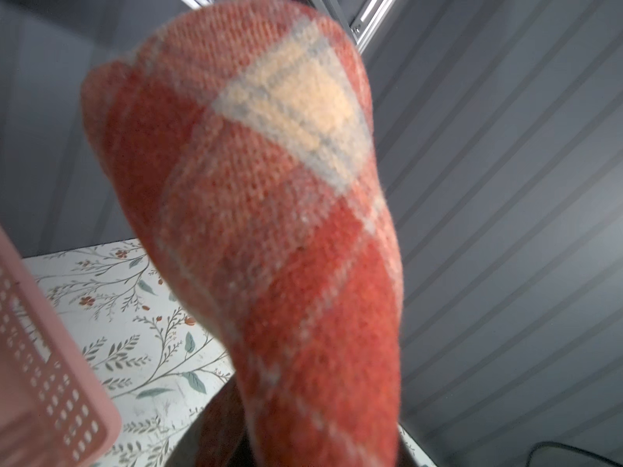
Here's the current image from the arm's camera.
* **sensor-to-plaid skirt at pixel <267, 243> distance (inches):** 2
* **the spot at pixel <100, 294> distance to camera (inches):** 14
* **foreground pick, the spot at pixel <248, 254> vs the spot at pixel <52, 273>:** spot at pixel <248, 254>
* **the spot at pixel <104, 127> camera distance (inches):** 3
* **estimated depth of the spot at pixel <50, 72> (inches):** 9
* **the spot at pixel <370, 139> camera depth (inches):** 3
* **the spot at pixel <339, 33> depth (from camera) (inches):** 3
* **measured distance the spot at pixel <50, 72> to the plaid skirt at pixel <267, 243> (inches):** 12
